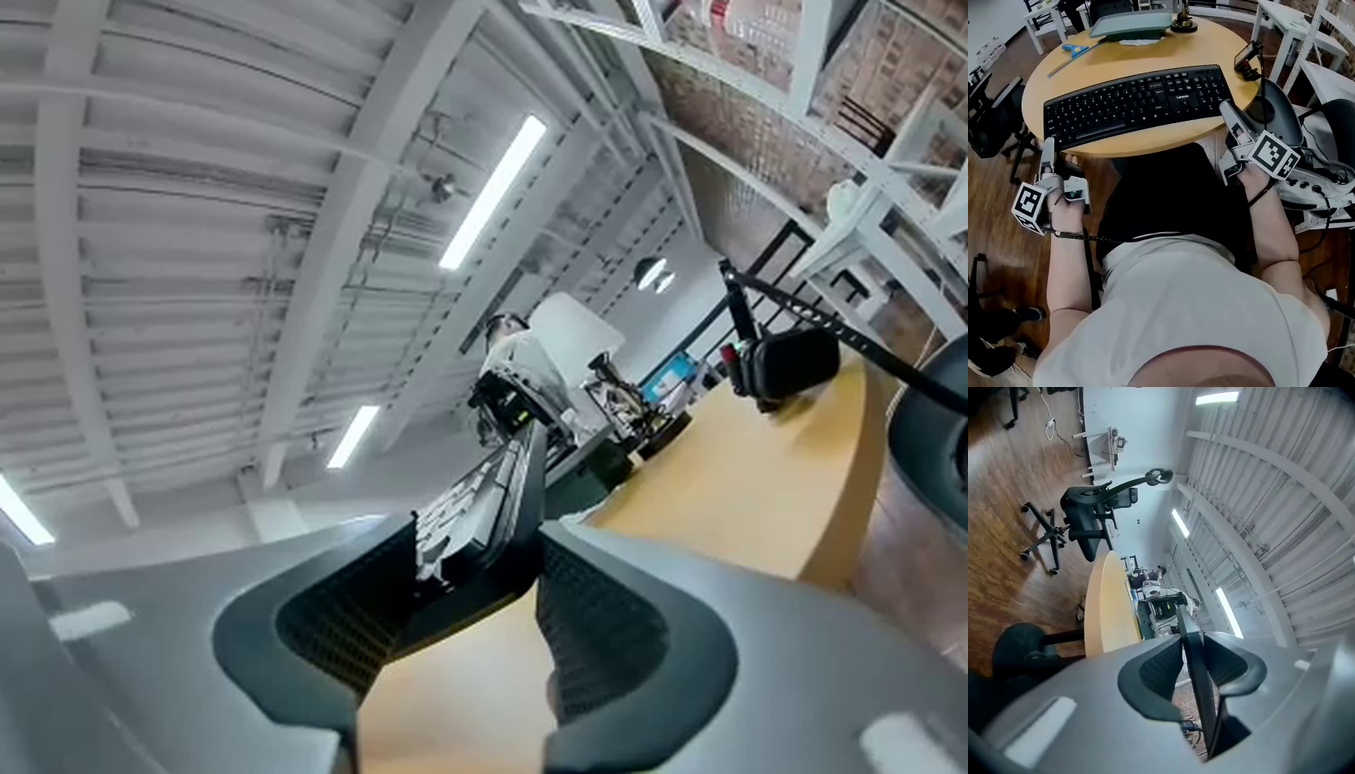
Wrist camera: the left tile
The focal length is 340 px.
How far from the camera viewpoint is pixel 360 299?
297.6 centimetres

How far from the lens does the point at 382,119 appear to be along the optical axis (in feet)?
5.052

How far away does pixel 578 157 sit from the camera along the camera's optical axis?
2.835 m

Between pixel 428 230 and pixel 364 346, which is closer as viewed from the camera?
pixel 428 230

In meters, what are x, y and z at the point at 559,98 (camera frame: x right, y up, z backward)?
(0.661, 2.456, -2.335)

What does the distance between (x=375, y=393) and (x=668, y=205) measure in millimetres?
4921

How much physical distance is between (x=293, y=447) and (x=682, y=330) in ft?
18.303

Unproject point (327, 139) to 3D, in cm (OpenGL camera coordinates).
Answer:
(-78.4, 122.8, -138.3)

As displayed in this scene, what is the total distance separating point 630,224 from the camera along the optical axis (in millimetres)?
4371

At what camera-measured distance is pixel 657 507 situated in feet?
1.121

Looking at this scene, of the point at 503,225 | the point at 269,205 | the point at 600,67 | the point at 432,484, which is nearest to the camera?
the point at 269,205

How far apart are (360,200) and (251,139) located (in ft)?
2.427

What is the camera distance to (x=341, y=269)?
2.188m

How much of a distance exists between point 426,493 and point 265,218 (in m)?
4.418

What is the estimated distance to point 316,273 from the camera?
2.166 meters

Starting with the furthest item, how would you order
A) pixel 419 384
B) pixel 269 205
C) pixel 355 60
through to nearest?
1. pixel 419 384
2. pixel 269 205
3. pixel 355 60

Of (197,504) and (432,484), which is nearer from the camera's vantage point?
(197,504)

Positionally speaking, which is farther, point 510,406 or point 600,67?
point 600,67

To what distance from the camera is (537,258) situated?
157.54 inches

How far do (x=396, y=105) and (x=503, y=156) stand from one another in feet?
2.366

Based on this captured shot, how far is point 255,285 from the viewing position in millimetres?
2180

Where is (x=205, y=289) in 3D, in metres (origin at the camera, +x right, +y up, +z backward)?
(-1.939, 0.647, -1.943)

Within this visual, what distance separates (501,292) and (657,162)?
8.913 ft
